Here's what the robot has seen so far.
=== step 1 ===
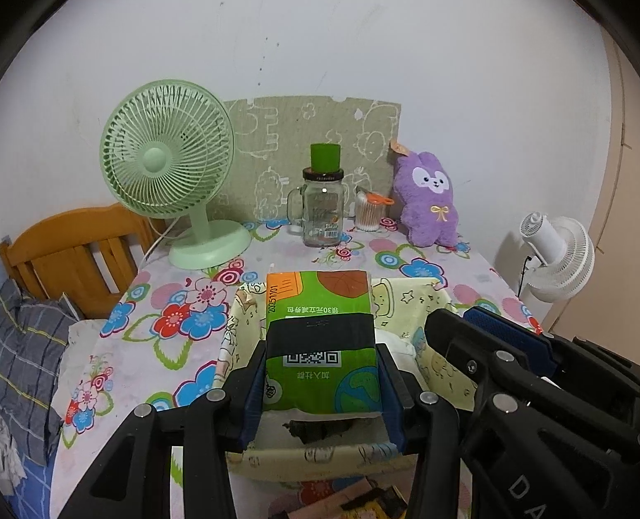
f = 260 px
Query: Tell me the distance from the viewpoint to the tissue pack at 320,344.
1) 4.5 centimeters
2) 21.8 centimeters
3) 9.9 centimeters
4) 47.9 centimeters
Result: 3
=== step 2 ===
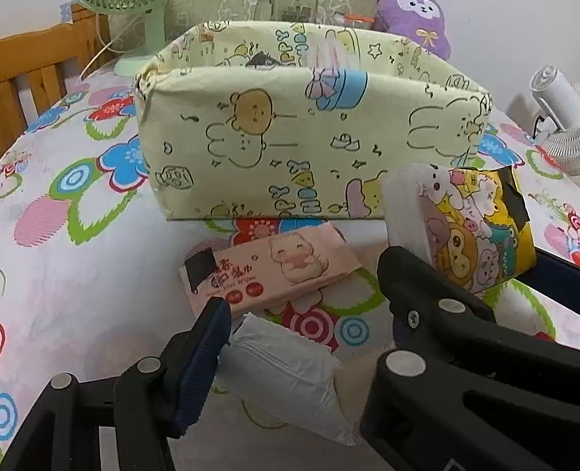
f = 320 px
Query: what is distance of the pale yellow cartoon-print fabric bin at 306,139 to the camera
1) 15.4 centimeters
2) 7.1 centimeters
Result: 1
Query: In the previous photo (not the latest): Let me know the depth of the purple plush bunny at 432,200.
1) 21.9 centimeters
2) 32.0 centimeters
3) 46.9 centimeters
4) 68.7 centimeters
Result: 3
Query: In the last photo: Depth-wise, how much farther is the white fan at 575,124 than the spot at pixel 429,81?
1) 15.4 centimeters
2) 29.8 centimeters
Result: 2
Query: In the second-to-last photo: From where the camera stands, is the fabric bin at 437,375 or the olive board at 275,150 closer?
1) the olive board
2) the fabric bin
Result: 2
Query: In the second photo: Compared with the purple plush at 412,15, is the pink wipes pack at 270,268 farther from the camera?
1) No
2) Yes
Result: 1
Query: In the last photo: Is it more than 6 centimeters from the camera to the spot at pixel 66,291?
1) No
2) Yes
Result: 2
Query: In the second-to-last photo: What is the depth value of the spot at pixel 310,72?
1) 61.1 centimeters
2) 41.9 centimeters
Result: 2
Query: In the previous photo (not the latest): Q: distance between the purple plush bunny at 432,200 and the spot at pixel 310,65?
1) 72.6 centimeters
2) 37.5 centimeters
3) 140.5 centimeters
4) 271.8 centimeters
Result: 2
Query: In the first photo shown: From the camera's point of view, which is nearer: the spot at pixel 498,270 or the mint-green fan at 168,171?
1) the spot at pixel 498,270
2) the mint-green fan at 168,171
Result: 2
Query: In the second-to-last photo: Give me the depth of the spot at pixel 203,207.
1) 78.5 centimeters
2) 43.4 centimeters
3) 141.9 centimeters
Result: 2
